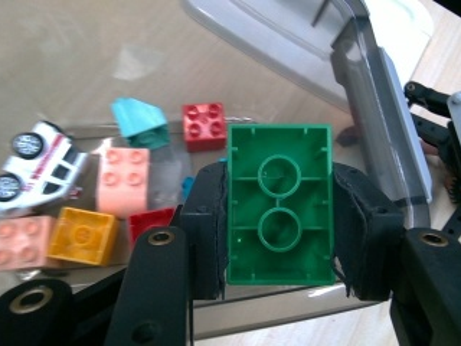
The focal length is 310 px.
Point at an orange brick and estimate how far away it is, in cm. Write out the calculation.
Position in the image: (81, 235)
Endpoints: (78, 262), (89, 210)
Size in the image = √((89 - 78)² + (262 - 210)²) = 53 px
Actual size ≈ 3.3 cm
Distance from the camera = focal length · actual size / size in the image = 310 · 3.3 / 53 = 19.3 cm
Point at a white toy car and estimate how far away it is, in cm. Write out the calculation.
Position in the image: (35, 162)
Endpoints: (20, 211), (61, 133)
Size in the image = √((61 - 20)² + (211 - 133)²) = 88 px
Actual size ≈ 5.3 cm
Distance from the camera = focal length · actual size / size in the image = 310 · 5.3 / 88 = 18.7 cm
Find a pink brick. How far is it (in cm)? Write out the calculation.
Position in the image: (123, 179)
Endpoints: (121, 216), (124, 147)
Size in the image = √((124 - 121)² + (216 - 147)²) = 69 px
Actual size ≈ 4.8 cm
Distance from the camera = focal length · actual size / size in the image = 310 · 4.8 / 69 = 21.6 cm
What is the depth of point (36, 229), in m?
0.19
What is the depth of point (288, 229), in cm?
9.7
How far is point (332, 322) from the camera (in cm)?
23.3
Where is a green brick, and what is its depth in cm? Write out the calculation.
Position in the image: (280, 202)
Endpoints: (280, 124), (280, 284)
Size in the image = 284 - 124 = 160 px
Actual size ≈ 5.0 cm
Distance from the camera = focal length · actual size / size in the image = 310 · 5.0 / 160 = 9.7 cm
